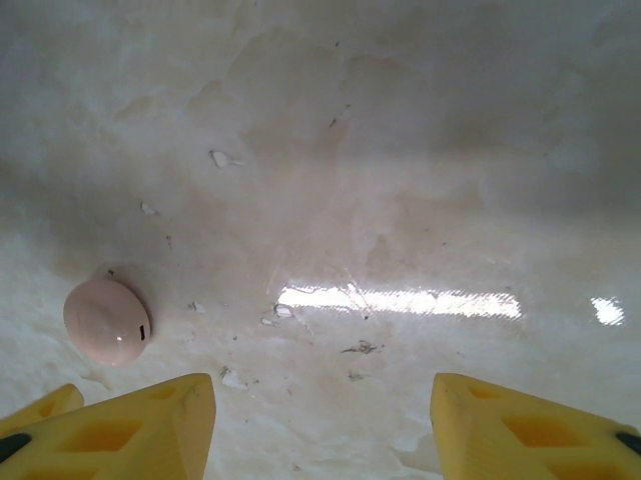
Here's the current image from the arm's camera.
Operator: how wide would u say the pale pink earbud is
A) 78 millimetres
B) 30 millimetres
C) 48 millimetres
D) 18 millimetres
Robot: C) 48 millimetres
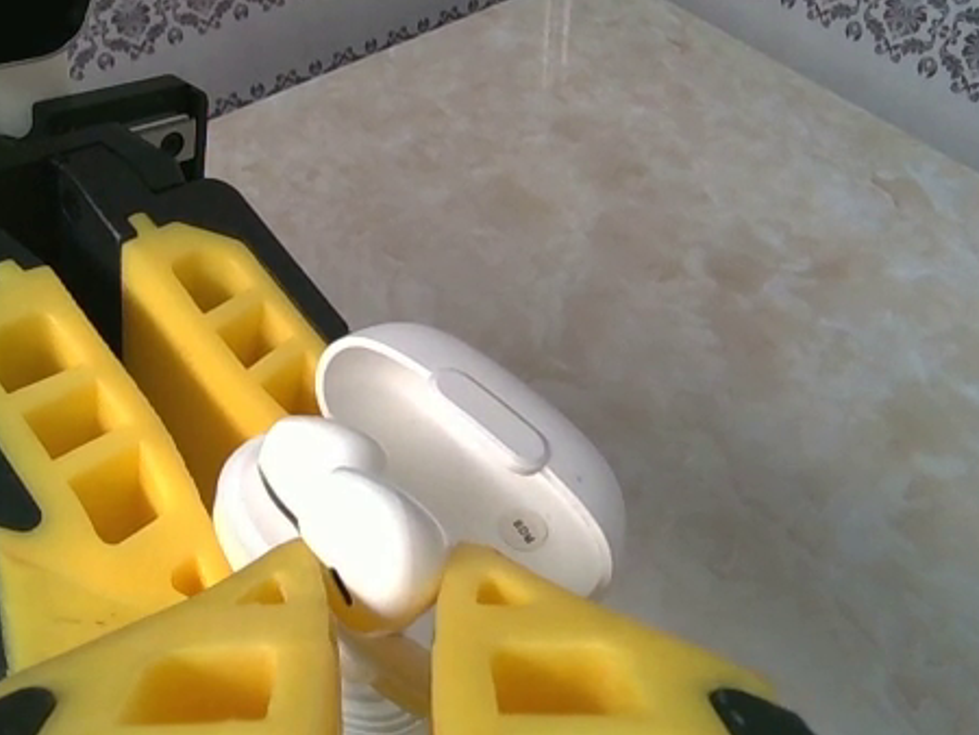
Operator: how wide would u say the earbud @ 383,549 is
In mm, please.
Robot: 11 millimetres.
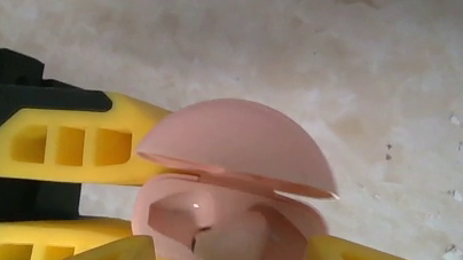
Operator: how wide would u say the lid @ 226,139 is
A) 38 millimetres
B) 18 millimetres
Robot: B) 18 millimetres
